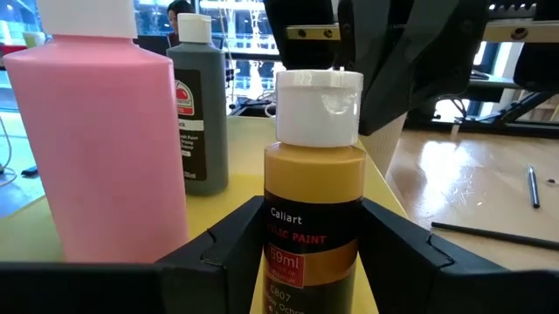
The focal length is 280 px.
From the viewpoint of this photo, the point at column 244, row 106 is 23.7 inches away.
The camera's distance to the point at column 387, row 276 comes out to 3.1 inches.
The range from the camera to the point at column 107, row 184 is 4.3 inches.
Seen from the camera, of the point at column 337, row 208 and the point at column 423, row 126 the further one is the point at column 423, row 126.
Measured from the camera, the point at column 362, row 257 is 3.8 inches away.
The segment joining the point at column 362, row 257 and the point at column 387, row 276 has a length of 0.7 inches.
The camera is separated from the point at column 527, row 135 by 21.3 inches.
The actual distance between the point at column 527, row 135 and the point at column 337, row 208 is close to 25.6 inches.
